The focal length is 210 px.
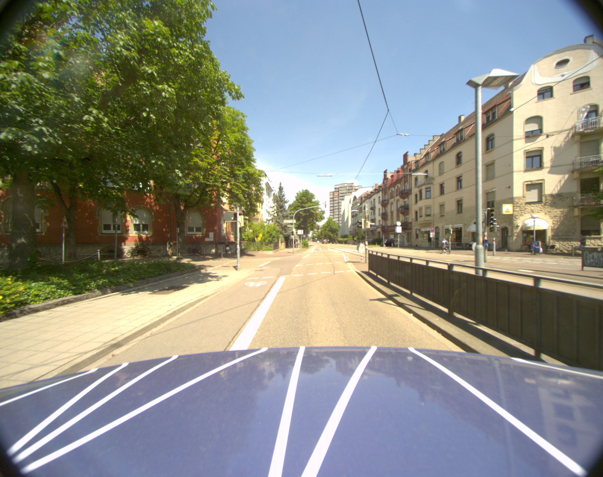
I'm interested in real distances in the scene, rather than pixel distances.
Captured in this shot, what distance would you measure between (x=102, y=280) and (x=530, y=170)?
133 feet

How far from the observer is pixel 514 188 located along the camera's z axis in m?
22.6

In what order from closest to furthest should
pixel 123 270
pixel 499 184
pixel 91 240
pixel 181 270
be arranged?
pixel 123 270 → pixel 181 270 → pixel 91 240 → pixel 499 184

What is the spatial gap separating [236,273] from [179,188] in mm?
6852

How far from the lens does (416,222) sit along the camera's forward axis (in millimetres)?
42002

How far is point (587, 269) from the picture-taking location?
9226mm

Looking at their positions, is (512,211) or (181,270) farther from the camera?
(512,211)

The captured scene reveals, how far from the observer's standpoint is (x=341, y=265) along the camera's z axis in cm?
1518

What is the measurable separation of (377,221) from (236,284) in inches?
2419

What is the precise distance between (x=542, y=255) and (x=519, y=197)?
628cm

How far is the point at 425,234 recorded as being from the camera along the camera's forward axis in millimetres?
40175

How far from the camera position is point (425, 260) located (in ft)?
57.8

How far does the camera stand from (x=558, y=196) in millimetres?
21060

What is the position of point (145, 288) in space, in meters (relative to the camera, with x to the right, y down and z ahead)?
(-5.36, 1.62, 7.23)

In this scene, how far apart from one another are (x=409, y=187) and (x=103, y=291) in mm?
49930

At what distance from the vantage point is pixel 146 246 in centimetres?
1964

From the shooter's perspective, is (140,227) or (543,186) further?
(543,186)

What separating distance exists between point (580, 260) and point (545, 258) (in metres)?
13.8

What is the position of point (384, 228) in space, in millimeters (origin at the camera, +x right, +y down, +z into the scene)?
(22726, -3487, 58667)

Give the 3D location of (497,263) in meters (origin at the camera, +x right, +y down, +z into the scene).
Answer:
(14.95, 1.70, 16.30)

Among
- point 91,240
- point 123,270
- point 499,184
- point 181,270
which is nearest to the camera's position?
point 123,270

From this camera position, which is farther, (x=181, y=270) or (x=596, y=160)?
(x=596, y=160)

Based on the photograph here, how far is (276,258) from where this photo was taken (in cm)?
2096
